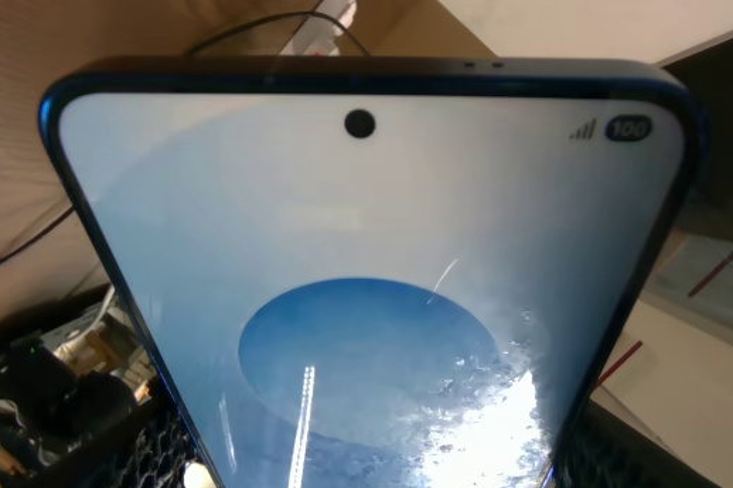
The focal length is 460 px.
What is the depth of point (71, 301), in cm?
58.3
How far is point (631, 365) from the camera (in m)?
2.959
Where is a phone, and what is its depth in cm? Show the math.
Location: (377, 224)
Opposite edges: (113, 283), (641, 283)
Apparent size = 641 - 113 = 528 px
True size: about 7.6 cm
Depth = focal length * true size / apparent size = 460 * 7.6 / 528 = 6.6 cm
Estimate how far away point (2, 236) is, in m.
0.363
